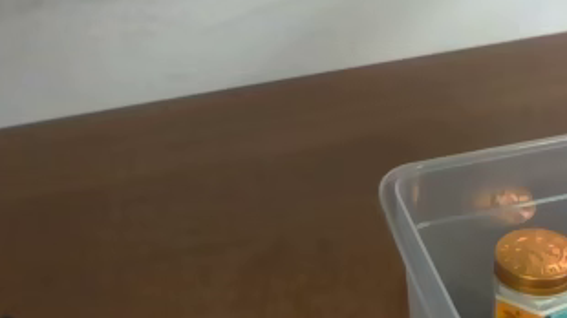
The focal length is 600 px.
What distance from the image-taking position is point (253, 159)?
0.502m

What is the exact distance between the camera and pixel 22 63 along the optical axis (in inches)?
23.39

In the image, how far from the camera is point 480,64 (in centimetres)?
60.6

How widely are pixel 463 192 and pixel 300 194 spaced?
181 millimetres

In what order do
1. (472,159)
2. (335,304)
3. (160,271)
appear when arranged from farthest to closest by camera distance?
1. (160,271)
2. (335,304)
3. (472,159)

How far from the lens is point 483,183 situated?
282 mm

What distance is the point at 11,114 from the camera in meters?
0.619

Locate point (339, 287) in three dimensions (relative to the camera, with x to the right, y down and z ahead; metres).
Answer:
(0.034, 0.077, 0.358)

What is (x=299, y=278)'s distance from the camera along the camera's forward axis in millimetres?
371

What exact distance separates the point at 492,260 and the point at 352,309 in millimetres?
86

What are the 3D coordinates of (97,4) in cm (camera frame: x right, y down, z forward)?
(-17.8, -14.9, 57.6)

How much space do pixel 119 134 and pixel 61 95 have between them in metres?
0.090

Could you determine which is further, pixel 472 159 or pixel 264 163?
pixel 264 163

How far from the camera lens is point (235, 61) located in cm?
62.1

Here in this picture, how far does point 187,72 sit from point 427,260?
1.457ft

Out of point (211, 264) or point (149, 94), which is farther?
point (149, 94)

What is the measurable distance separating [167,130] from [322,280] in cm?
26.5

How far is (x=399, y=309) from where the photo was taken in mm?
337

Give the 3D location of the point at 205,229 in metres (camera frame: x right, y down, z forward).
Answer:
(-0.054, 0.050, 0.428)

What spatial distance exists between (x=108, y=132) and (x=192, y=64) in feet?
0.357

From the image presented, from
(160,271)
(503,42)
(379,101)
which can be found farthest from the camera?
(503,42)

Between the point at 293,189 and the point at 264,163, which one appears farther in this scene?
the point at 264,163

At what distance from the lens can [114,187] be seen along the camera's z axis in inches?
19.47
